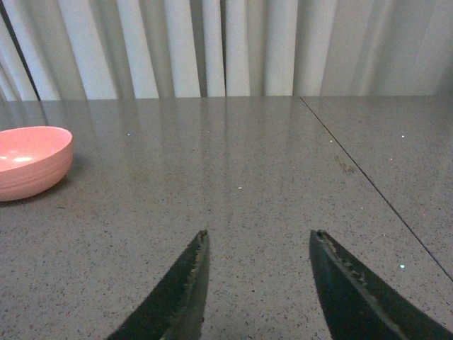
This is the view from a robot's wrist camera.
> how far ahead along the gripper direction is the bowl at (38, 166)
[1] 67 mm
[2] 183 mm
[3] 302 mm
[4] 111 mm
[2]
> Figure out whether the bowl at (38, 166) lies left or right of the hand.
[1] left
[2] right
[1]
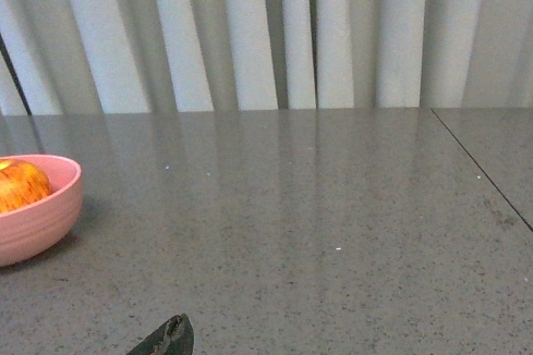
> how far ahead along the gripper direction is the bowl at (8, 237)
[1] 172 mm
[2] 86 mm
[1]
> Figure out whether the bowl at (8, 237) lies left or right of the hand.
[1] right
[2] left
[2]
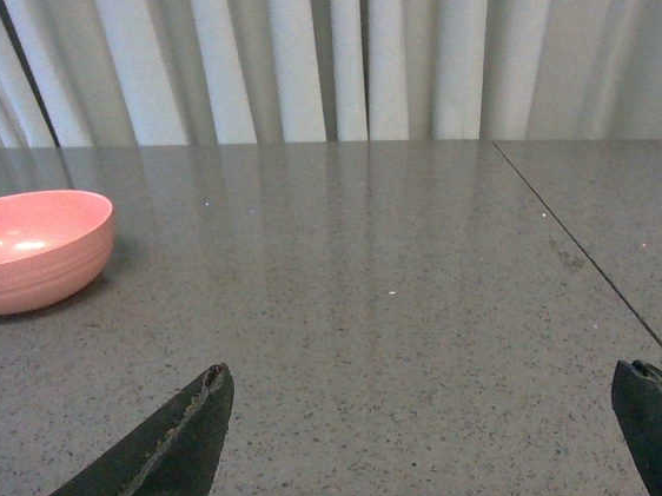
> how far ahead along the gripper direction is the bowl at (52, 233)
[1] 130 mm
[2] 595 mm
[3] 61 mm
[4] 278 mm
[4]
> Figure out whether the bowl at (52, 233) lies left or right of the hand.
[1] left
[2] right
[1]
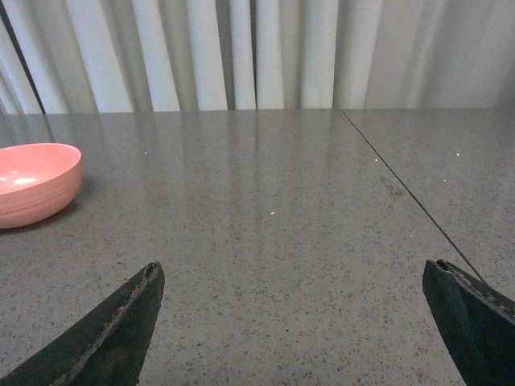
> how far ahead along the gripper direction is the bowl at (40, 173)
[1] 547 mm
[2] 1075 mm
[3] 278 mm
[3]
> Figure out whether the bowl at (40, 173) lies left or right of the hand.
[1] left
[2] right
[1]
